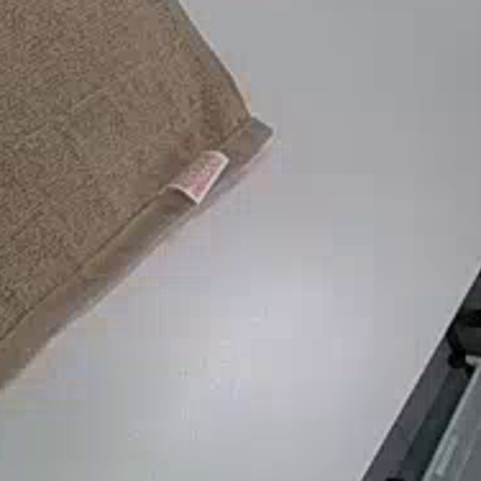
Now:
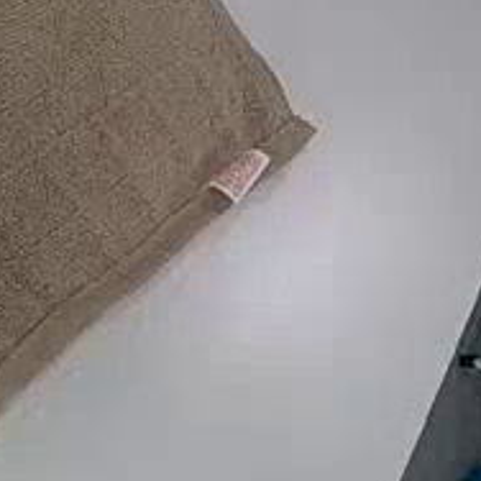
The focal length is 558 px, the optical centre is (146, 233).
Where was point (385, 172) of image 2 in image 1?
[299, 304]
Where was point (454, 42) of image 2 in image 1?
[392, 181]
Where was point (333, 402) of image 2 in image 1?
out of view
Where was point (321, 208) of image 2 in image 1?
[221, 333]
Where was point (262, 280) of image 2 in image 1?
[139, 404]
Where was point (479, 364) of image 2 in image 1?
out of view
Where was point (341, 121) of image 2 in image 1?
[260, 244]
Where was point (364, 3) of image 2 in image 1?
[305, 128]
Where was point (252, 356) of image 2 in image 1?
out of view
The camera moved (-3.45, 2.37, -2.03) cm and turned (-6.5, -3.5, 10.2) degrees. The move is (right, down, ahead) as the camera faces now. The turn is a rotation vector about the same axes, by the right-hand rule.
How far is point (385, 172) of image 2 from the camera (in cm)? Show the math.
In image 1: (299, 304)
Lens distortion: small
Corrected for the turn = (299, 304) rotated by (6.5, 3.5, -10.2) degrees = (340, 210)
Shift in x = 340 - 385 = -45 px
Pixels from centre = 340 - 146 = 194 px
Depth = (focal length · move right - pixels from centre · move ahead) / shift = (558 · (-3.45) - 194 · (-2.03)) / (-45) = (-1925.1 - (-393.82)) / (-45) = -1531.28 / (-45) = 34.0 cm
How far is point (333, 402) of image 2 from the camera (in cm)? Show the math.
In image 1: out of view, so can't triangulate
Depth by eye ≈ 29.2 cm
